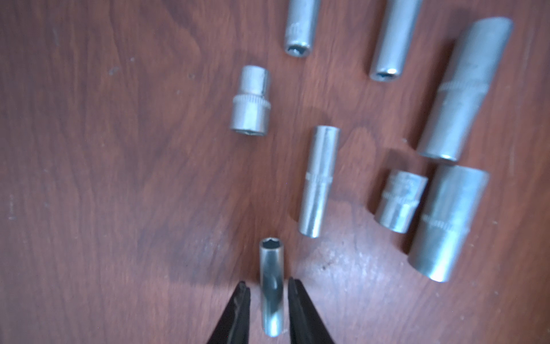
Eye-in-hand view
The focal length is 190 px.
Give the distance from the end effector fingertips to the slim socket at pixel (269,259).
The slim socket at pixel (269,259) is 1.3 centimeters away.

